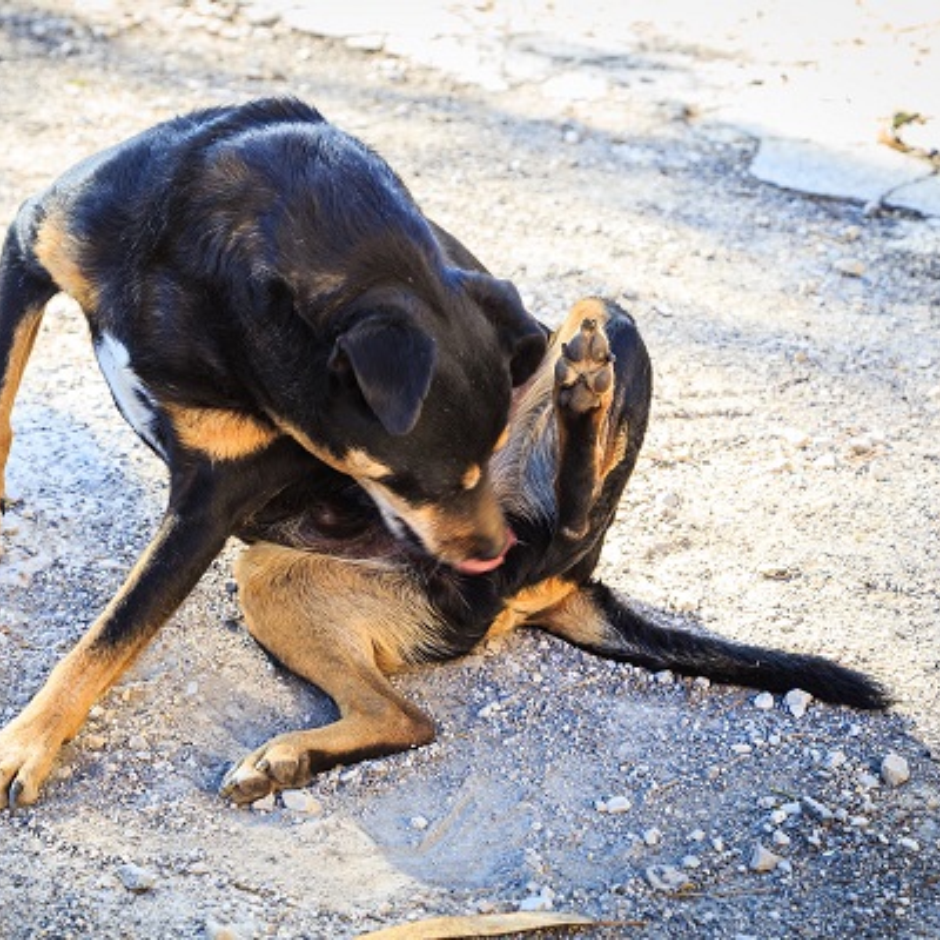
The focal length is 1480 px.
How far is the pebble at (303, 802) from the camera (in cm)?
345.5
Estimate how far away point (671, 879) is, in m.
3.26
